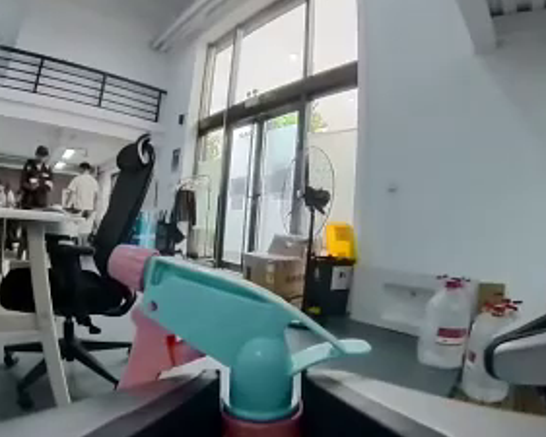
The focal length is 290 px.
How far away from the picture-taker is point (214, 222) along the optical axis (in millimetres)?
4847

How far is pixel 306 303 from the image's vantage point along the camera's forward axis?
262.5 cm

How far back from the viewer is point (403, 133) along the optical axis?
258.7cm

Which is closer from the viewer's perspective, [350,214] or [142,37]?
[350,214]

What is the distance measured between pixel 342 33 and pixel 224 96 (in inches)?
94.80

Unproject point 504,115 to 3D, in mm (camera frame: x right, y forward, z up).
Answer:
(1869, 2005, 850)

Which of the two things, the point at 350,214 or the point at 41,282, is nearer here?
the point at 41,282

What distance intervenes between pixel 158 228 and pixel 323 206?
10.620ft

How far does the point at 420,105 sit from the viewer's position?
8.152ft

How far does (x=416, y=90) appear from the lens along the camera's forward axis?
2.510 meters

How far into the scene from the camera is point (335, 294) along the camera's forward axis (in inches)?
107.10

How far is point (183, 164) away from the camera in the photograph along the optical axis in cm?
531.0

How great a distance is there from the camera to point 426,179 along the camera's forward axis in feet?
7.977

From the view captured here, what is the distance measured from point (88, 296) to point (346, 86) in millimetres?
3382

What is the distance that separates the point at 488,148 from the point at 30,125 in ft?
21.723

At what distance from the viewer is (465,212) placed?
2195 mm

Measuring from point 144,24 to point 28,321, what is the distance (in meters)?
7.018

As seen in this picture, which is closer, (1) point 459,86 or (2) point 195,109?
(1) point 459,86

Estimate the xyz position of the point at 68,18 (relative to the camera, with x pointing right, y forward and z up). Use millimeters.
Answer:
(-3941, 4473, 4021)

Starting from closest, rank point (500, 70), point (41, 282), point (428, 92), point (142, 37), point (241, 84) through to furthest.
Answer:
point (41, 282), point (500, 70), point (428, 92), point (241, 84), point (142, 37)

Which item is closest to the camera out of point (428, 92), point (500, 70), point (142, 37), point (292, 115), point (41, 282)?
point (41, 282)

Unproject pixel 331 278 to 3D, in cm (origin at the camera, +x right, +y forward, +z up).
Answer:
(55.2, 271.7, -56.5)

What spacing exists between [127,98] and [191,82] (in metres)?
1.425
